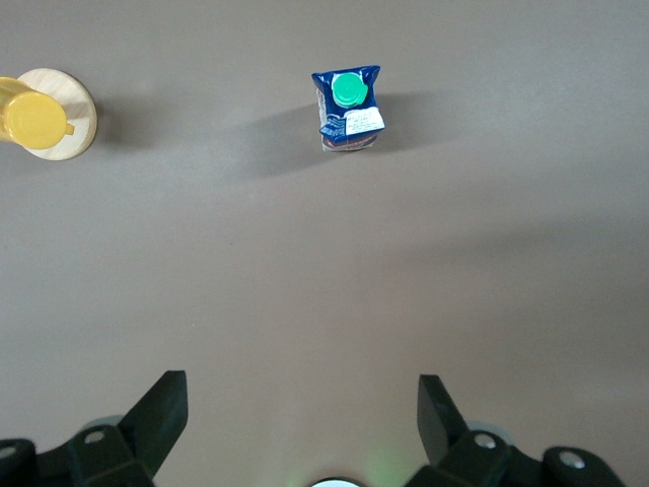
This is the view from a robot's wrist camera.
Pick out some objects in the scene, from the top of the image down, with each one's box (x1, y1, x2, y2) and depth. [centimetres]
blue drink pouch: [311, 65, 384, 151], 38.7 cm
round wooden coaster: [18, 68, 97, 160], 56.6 cm
yellow plastic cup: [0, 77, 74, 149], 44.1 cm

